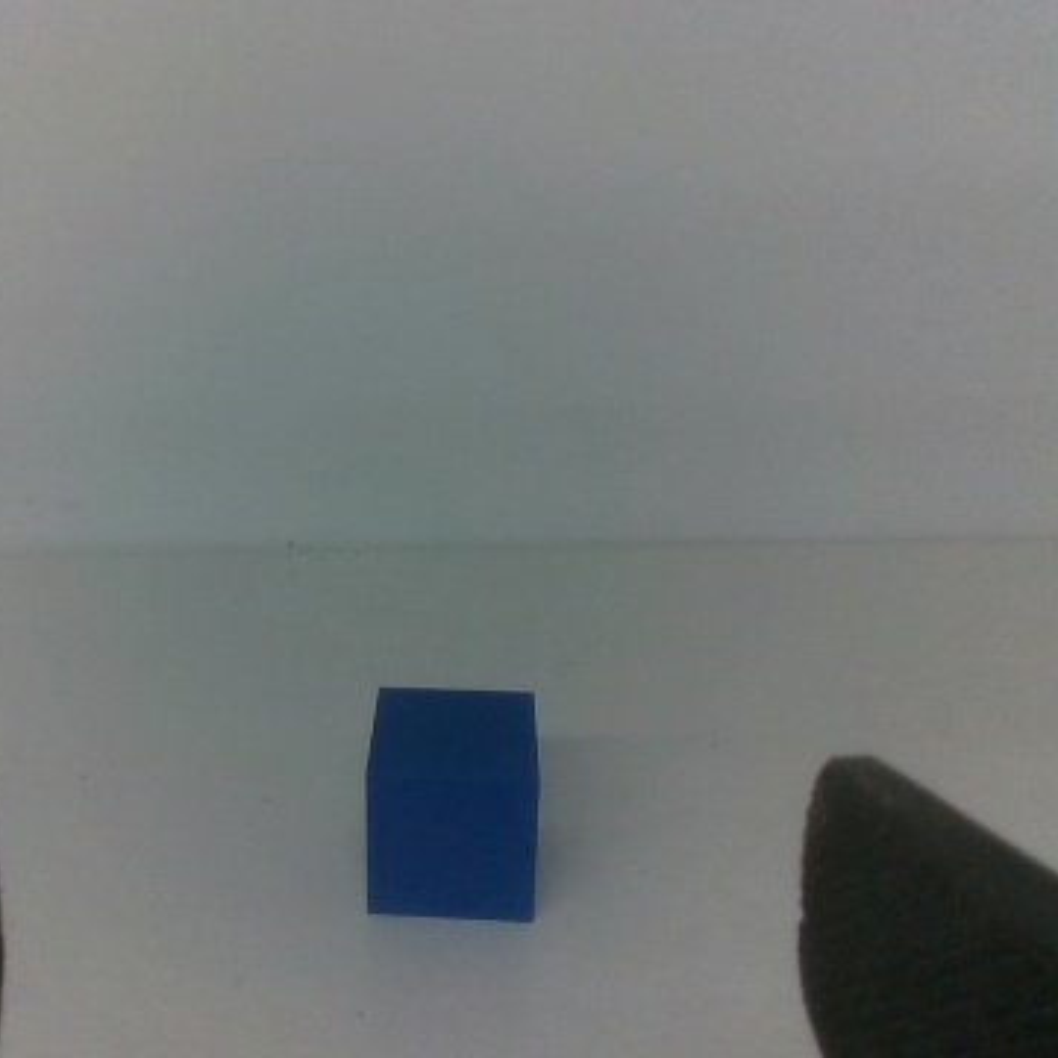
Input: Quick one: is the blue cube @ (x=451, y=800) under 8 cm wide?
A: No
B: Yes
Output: B: Yes
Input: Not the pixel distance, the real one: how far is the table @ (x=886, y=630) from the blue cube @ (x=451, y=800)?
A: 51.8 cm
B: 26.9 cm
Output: B: 26.9 cm
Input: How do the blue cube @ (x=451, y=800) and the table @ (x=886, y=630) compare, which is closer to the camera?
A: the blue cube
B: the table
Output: A: the blue cube
